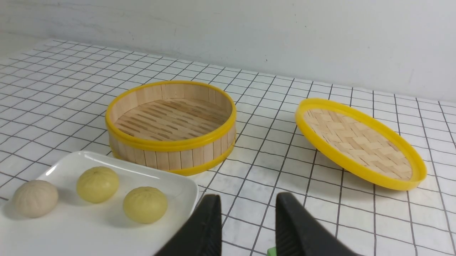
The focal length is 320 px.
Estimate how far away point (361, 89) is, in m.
0.786
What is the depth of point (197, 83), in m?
0.651
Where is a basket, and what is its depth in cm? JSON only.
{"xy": [171, 116], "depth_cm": 61.2}
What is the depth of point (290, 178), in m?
0.511
